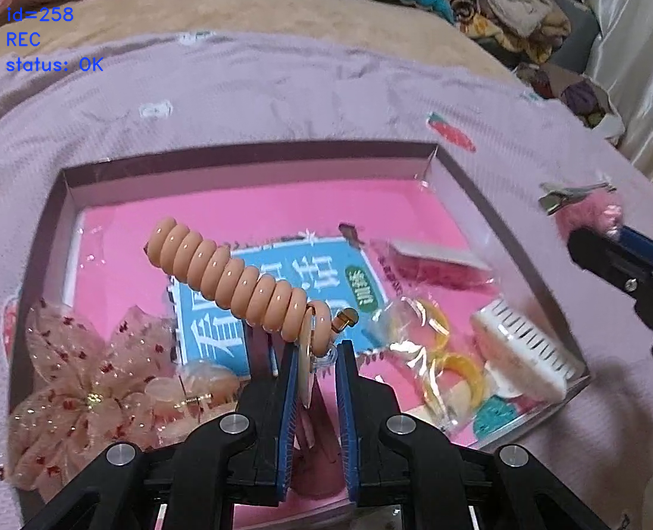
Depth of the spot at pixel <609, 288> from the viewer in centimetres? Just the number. 27.7
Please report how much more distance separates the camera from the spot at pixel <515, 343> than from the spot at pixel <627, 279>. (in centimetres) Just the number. 6.5
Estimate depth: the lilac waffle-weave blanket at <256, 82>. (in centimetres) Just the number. 36.2
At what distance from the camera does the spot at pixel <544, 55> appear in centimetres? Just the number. 134.3
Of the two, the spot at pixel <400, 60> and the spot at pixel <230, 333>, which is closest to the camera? spot at pixel <230, 333>
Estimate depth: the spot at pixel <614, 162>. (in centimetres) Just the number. 47.9
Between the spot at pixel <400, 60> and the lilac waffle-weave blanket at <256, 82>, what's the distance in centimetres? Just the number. 27.0
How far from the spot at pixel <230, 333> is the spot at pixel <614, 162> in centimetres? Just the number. 66.6
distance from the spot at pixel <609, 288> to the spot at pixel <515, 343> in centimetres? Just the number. 19.5
